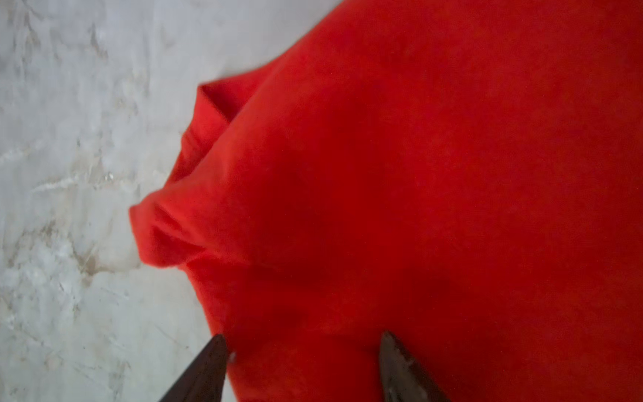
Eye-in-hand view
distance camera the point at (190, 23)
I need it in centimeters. 14.2 cm
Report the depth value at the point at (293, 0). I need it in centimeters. 12.2 cm
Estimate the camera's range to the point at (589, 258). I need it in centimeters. 8.2 cm
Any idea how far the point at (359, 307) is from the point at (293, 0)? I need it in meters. 0.136 m
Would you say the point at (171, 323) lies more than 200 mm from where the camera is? No
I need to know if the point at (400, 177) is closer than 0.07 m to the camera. No
